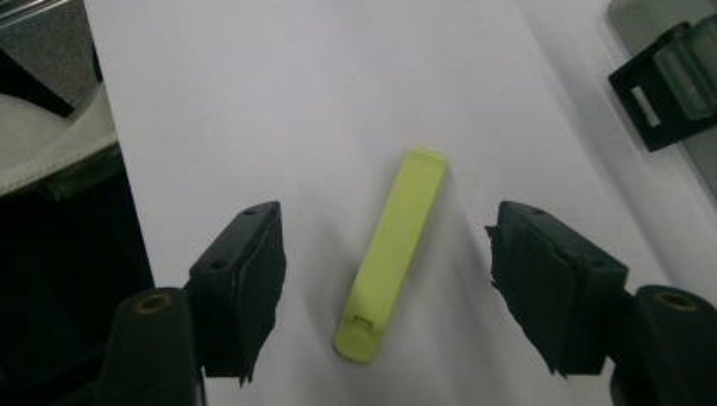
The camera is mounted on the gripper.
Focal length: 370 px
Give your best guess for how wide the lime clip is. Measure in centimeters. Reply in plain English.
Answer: The lime clip measures 1.2 cm across.
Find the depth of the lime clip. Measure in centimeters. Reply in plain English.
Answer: The lime clip appears at a camera distance of 10.9 cm.
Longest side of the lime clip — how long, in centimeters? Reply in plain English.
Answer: A ruler laid along the lime clip would read about 6.8 cm.
